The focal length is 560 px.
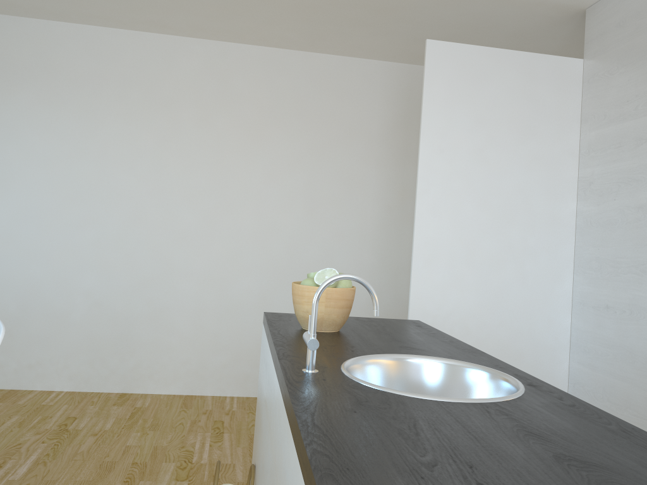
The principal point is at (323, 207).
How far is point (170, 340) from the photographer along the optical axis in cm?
417

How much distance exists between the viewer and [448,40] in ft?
13.0

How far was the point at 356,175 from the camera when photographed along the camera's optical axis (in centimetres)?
444

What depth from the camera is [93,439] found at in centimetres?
319

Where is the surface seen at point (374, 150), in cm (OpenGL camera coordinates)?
(41, 45, -447)

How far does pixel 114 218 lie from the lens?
416 centimetres

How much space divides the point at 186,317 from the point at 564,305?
2.62 meters

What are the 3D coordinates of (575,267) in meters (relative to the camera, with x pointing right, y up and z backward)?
(1.44, -0.34, -3.20)

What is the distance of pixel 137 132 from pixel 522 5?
2800 mm

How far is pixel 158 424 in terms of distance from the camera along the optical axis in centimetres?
352

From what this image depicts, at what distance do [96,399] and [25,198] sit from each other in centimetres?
153

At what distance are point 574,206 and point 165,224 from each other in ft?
9.22

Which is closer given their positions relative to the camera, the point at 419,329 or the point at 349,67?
the point at 419,329

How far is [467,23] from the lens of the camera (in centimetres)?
364

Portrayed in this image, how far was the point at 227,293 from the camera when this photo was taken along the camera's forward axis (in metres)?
4.25

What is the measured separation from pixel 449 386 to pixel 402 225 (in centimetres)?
311

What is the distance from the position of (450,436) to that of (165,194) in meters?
3.66

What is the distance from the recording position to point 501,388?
129 cm

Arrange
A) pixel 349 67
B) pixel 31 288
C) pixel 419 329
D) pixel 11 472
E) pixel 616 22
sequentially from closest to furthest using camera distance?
pixel 419 329 → pixel 11 472 → pixel 616 22 → pixel 31 288 → pixel 349 67

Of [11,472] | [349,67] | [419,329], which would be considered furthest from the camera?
[349,67]

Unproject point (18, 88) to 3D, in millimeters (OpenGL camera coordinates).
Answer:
(-2237, 873, -4094)

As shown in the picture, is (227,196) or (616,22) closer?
(616,22)

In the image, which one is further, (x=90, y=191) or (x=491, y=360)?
(x=90, y=191)
